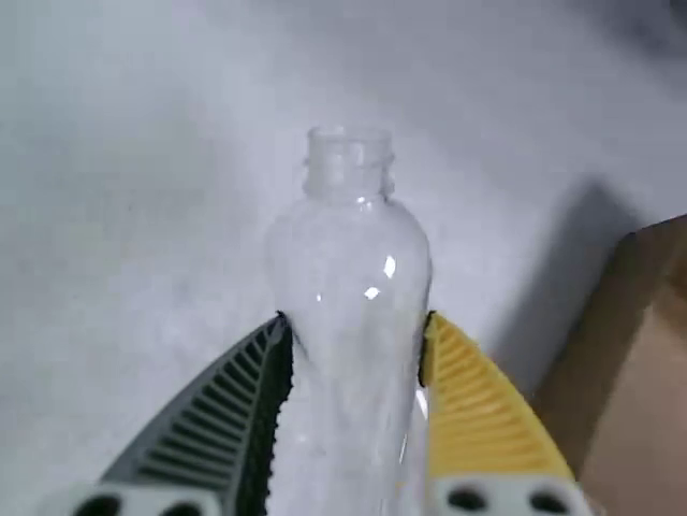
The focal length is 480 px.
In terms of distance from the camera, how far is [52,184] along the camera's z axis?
0.209 metres

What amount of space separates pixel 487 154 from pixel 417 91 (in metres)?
0.053

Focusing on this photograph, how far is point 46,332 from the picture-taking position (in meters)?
0.196

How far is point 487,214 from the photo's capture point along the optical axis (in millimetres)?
267

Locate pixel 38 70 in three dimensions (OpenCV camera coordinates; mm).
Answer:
(-138, -85, 218)

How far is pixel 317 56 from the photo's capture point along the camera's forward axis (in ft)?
0.853

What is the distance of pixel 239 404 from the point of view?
0.098 meters

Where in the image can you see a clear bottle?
[350,246]

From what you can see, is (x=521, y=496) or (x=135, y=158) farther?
(x=135, y=158)

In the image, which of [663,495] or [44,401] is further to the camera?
[663,495]

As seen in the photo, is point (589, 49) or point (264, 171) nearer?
point (264, 171)

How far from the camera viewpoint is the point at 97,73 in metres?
0.225

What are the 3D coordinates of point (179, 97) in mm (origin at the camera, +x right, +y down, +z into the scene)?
(-79, -78, 234)

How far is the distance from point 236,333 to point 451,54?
20.1cm

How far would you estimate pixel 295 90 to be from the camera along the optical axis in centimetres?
25.2

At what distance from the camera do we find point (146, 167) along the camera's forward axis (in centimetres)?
22.2

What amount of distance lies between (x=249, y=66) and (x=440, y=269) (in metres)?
0.143

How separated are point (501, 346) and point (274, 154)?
0.151 metres
